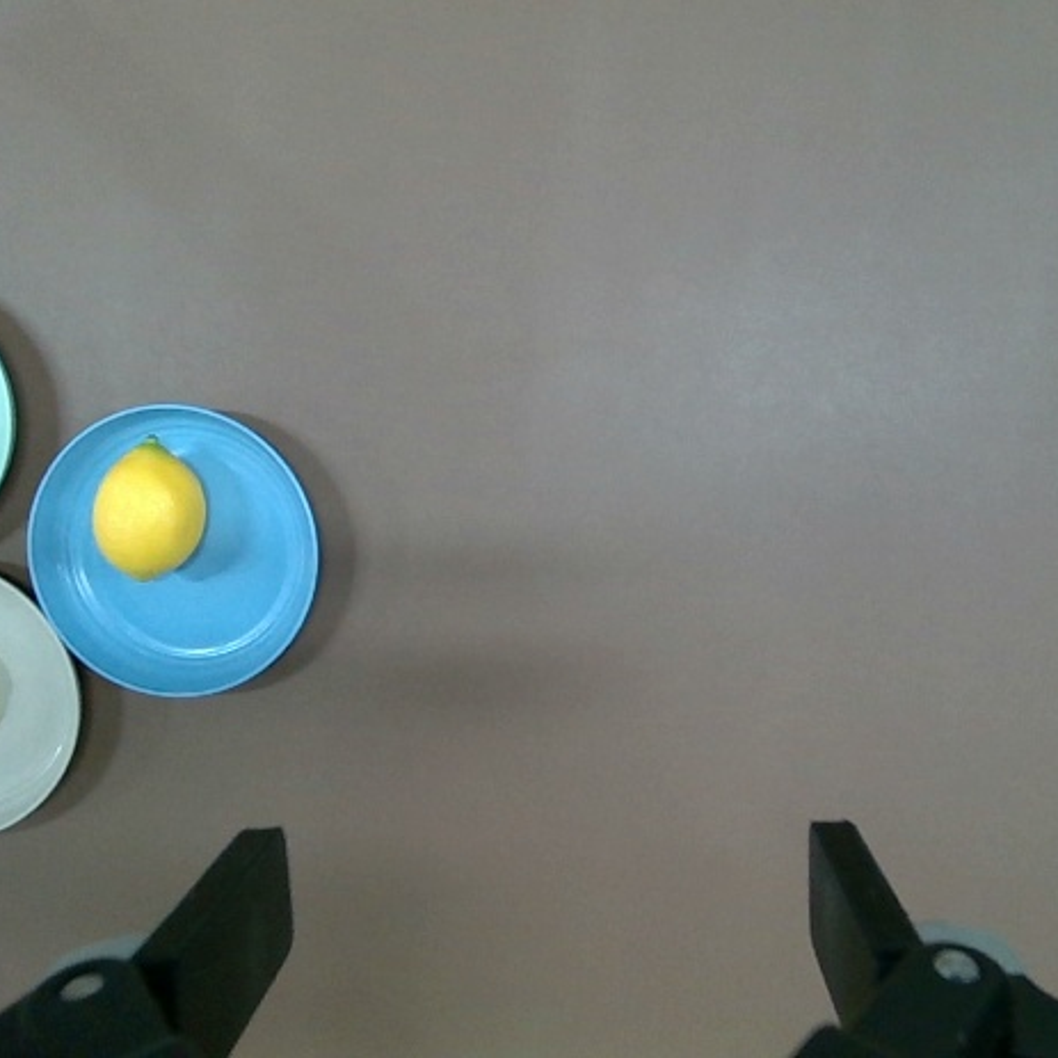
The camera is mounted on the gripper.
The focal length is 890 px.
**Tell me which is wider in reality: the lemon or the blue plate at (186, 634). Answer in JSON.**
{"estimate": "blue plate"}

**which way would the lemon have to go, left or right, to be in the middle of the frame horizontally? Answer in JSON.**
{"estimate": "right"}

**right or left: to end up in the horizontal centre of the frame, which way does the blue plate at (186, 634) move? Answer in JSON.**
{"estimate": "right"}

